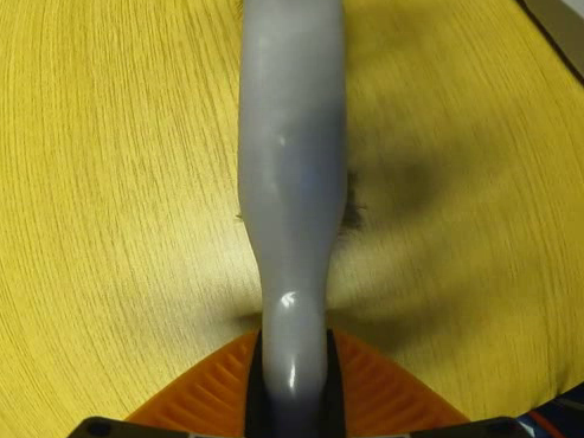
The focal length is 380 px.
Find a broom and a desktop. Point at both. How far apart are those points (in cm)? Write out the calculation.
Broom: pixel (290, 139), depth ≈ 11.1 cm
Desktop: pixel (75, 104), depth ≈ 16.3 cm
Gap across the image ≈ 11.4 cm
Depth gap = 16.3 - 11.1 = 5.2 cm
Distance = sqrt(gap across the image^2 + depth gap^2) = sqrt(11.4^2 + 5.2^2) = 12.5 cm
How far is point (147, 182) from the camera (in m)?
0.16
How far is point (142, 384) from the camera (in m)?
0.15
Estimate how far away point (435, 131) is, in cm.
16.5
